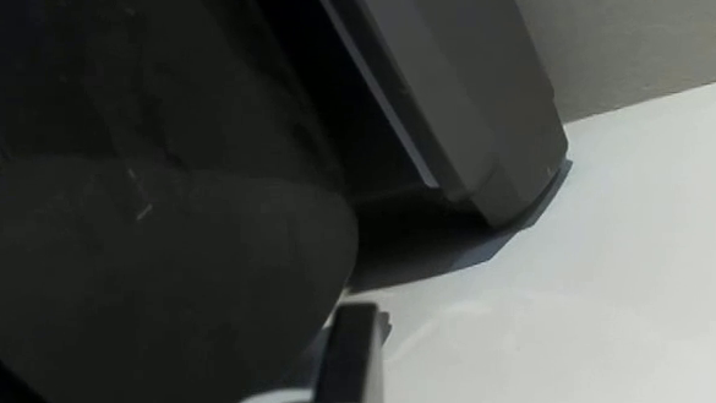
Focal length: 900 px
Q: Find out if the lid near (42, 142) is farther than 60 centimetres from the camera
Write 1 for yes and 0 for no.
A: 0
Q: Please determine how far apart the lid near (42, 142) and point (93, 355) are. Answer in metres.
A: 0.093 metres
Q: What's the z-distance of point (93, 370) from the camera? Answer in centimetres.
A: Depth: 40.0 centimetres.
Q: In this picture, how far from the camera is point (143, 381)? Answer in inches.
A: Somewhere near 16.5 inches.
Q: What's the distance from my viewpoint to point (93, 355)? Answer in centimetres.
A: I'd say 40.1 centimetres.
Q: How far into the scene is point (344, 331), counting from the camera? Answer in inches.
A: About 5.7 inches from the camera.
